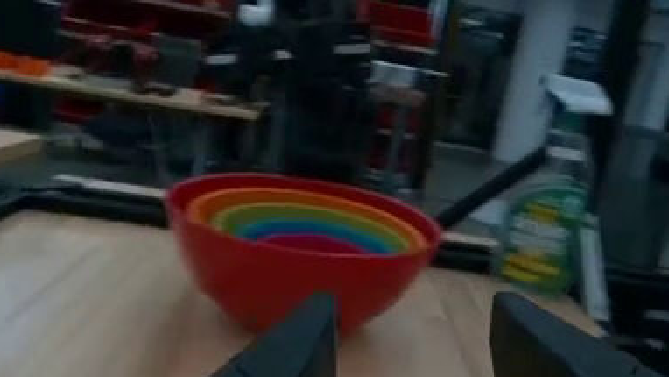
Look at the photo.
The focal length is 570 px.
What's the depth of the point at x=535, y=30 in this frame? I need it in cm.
499 cm
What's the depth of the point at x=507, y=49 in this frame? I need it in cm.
503 cm
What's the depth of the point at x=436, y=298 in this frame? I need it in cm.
65 cm
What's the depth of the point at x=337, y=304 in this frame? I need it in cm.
45 cm
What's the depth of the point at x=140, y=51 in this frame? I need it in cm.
330 cm
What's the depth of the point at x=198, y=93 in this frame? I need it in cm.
345 cm
